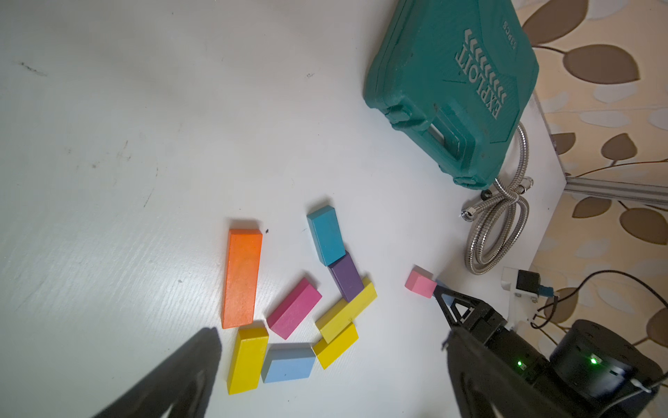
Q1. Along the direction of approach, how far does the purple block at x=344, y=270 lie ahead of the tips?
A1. 16.2 centimetres

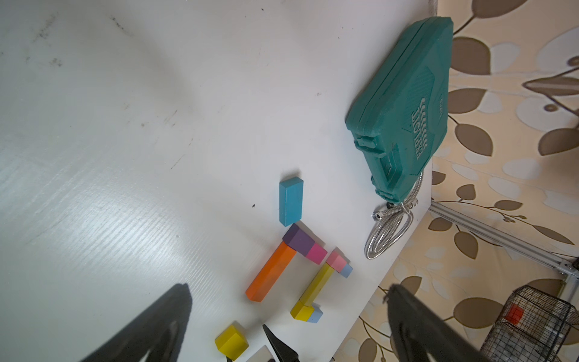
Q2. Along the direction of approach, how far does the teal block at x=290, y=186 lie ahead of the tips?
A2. 16.0 centimetres

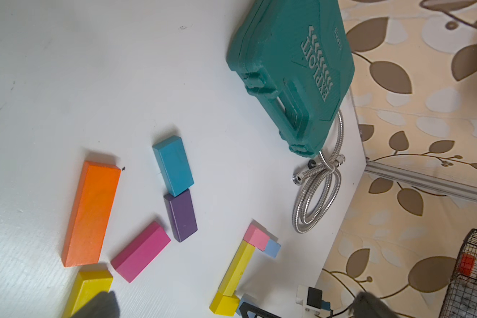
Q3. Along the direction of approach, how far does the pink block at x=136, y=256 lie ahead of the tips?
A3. 13.3 centimetres

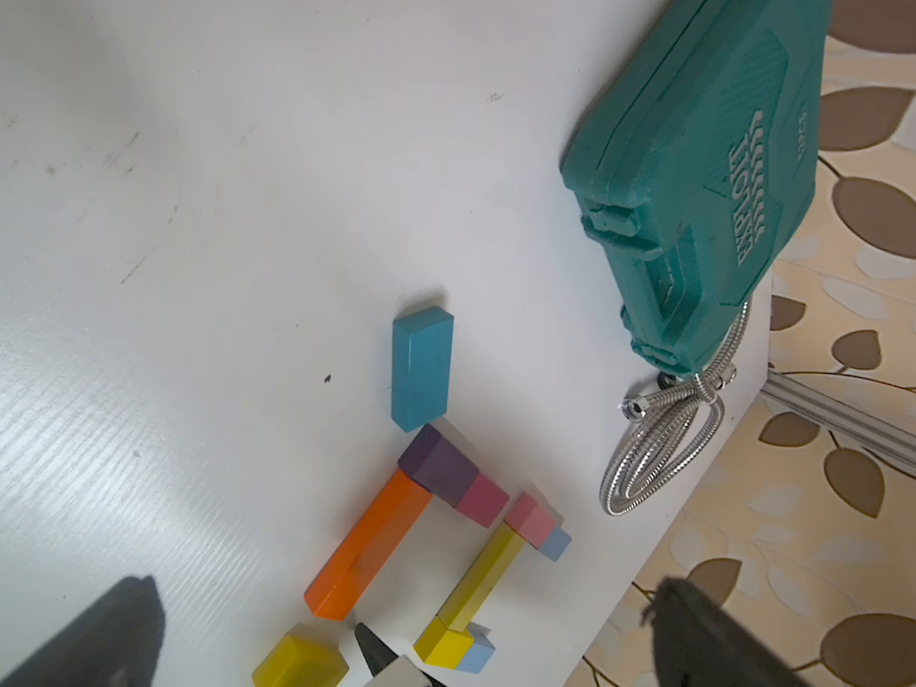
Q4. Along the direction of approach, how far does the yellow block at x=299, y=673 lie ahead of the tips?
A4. 11.3 centimetres

